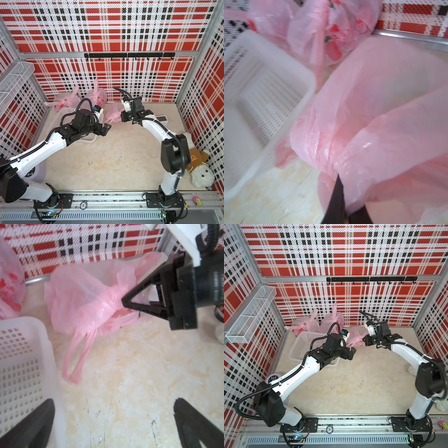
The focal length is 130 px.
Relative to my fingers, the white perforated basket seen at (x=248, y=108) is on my left.
